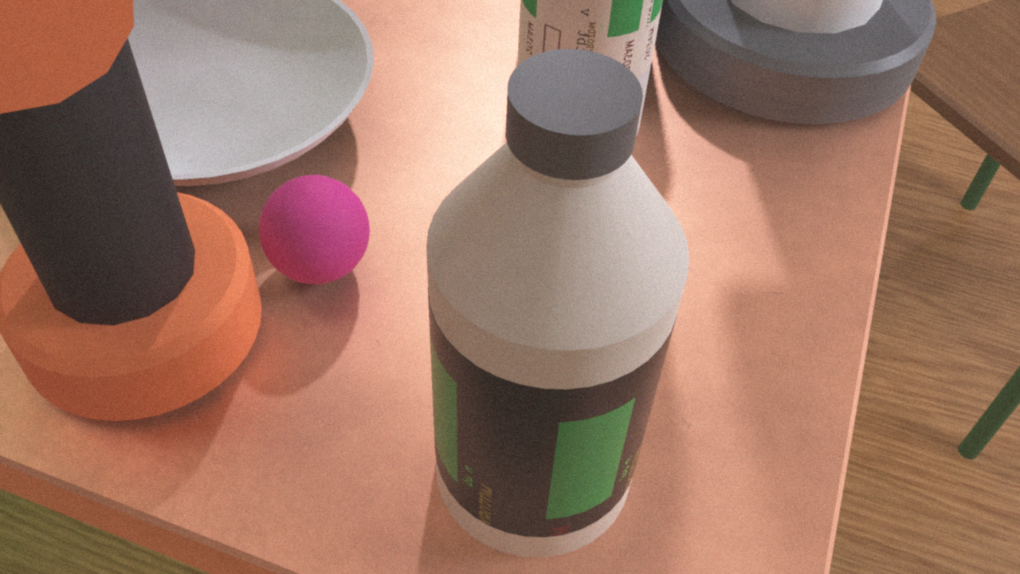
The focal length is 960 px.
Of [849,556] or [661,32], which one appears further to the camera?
[849,556]

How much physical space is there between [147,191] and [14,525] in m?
1.17

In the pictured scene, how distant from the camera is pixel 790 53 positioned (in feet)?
1.45

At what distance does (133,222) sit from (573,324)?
0.16 metres

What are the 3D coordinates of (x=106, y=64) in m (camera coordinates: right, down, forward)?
(-0.102, -0.056, 0.243)

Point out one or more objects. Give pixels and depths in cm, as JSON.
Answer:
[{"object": "ball", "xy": [314, 229], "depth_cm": 35.7}]

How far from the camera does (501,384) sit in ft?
0.80

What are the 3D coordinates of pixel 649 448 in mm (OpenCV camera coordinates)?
(50, 58, 344)

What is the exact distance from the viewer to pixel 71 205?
0.28 meters

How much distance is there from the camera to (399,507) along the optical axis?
12.83 inches

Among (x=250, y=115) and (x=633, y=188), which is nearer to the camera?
(x=633, y=188)

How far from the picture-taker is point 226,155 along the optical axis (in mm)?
429

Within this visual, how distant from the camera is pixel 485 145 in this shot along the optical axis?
1.461 ft

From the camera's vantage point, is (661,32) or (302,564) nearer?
(302,564)

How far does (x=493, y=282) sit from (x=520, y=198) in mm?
21

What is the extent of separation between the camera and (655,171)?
0.44 metres

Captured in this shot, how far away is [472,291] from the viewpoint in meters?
0.23

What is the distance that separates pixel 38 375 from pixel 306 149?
0.14m
